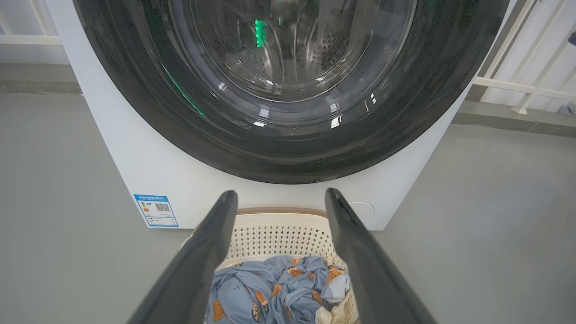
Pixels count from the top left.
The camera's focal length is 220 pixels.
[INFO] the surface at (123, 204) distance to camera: 56.3 cm
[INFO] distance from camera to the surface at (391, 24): 28.8 cm
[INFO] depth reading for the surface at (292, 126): 35.5 cm
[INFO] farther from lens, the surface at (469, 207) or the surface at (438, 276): the surface at (469, 207)
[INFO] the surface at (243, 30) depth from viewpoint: 30.6 cm
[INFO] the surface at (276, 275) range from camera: 42.7 cm
